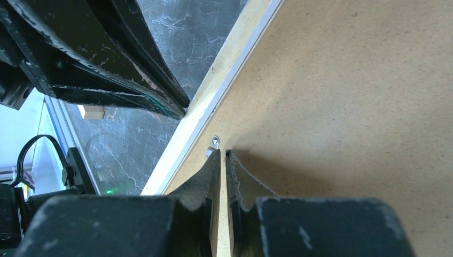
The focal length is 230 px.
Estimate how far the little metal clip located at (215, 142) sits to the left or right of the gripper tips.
left: 6 millimetres
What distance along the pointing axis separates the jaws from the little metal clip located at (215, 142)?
15 millimetres
